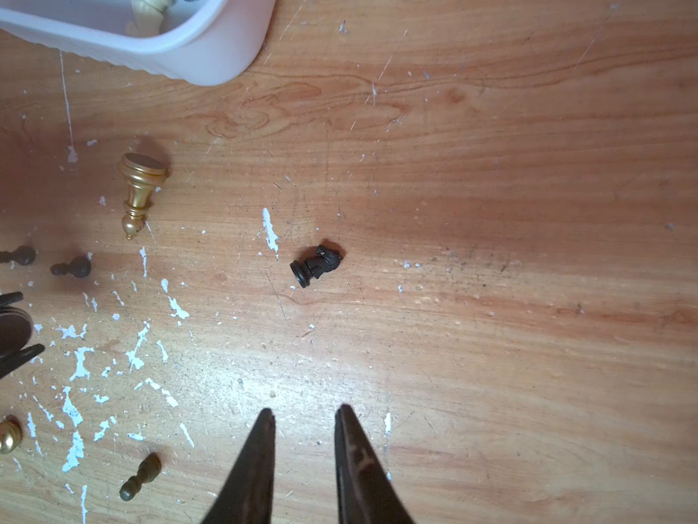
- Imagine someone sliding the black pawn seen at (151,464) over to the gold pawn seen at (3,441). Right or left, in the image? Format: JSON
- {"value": "left"}
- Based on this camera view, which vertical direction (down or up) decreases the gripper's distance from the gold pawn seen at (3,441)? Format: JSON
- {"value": "down"}
